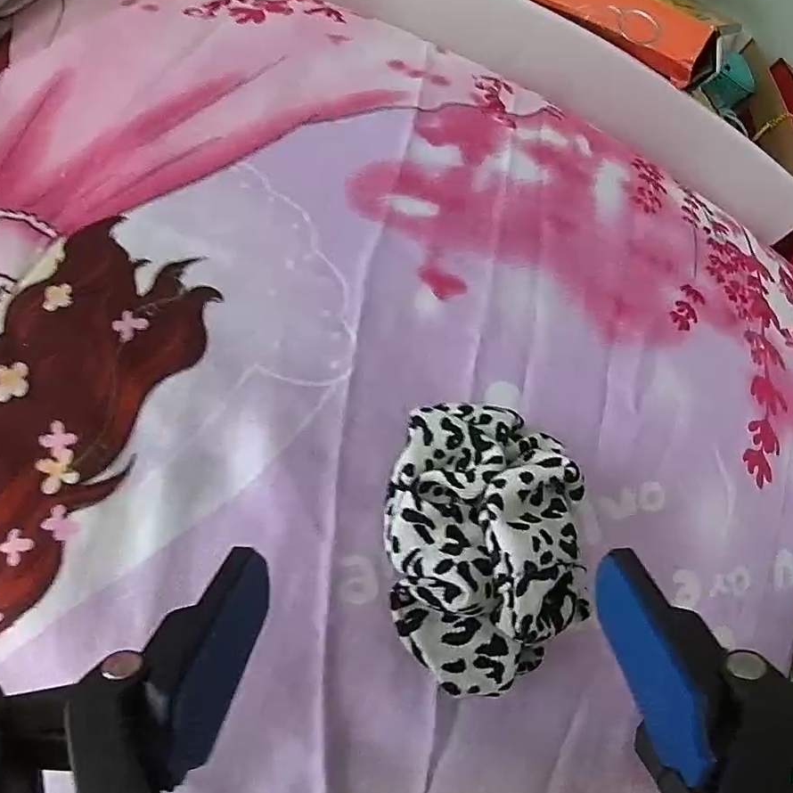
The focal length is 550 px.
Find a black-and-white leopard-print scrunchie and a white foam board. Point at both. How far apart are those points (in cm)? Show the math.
Black-and-white leopard-print scrunchie: pixel (483, 541), depth: about 13.7 cm
White foam board: pixel (519, 41), depth: about 26.0 cm
Offset across the image: about 25.0 cm
Depth offset = 26.0 - 13.7 = 12.3 cm
Total distance = sqrt(offset across the image^2 + depth offset^2) = sqrt(25.0^2 + 12.3^2) = 27.9 cm
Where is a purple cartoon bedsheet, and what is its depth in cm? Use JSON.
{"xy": [340, 246], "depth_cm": 18.6}
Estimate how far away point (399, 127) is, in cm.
21.6
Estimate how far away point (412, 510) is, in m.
0.140
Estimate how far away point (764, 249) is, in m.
0.297
